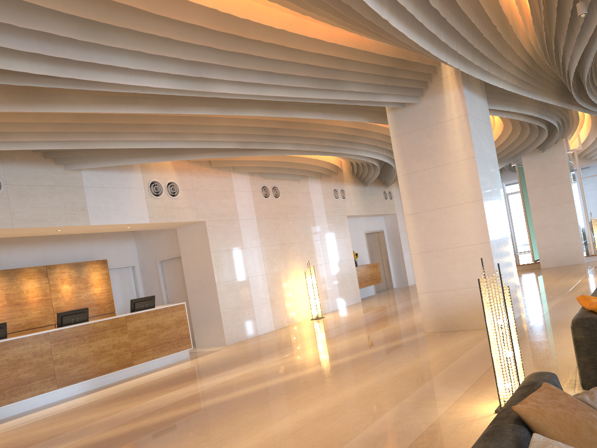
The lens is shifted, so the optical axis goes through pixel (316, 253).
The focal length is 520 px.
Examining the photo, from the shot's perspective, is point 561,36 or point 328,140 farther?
point 328,140

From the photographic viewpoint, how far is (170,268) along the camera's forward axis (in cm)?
1179

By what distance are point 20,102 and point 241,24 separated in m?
2.51

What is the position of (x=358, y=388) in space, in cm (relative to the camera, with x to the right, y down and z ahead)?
(45, 142, 544)

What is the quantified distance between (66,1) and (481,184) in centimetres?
565

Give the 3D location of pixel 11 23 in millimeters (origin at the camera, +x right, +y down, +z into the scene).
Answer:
(-2432, -1838, 4130)

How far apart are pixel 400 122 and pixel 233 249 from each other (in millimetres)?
4809

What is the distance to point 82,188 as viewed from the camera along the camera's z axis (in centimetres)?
847

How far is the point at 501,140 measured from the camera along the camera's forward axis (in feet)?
48.5

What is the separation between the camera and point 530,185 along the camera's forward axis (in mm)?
16080

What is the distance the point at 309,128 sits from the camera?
9308mm

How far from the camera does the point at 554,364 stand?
5.11 metres

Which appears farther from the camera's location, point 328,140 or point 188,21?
point 328,140

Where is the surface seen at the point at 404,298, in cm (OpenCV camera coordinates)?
(238, 122, 1400)

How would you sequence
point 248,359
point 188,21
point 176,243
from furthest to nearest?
point 176,243, point 248,359, point 188,21

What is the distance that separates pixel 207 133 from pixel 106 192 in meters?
2.13

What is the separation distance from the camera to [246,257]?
11.5 meters

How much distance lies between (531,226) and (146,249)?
39.2ft

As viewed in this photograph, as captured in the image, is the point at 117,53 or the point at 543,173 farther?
the point at 543,173

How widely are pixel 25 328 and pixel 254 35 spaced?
7226mm

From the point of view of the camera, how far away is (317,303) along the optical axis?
41.6 ft

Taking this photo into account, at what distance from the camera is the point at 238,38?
5.58 m

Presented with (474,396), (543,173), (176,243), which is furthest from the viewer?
(543,173)
